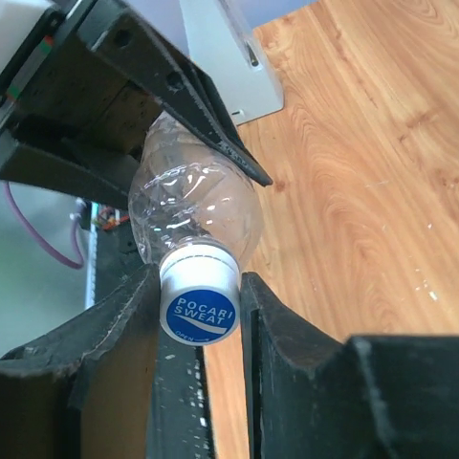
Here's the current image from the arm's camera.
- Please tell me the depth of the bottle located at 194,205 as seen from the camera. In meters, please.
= 0.177
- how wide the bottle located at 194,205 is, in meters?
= 0.059
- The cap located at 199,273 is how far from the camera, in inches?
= 5.6
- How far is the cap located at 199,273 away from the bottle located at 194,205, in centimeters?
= 4.3
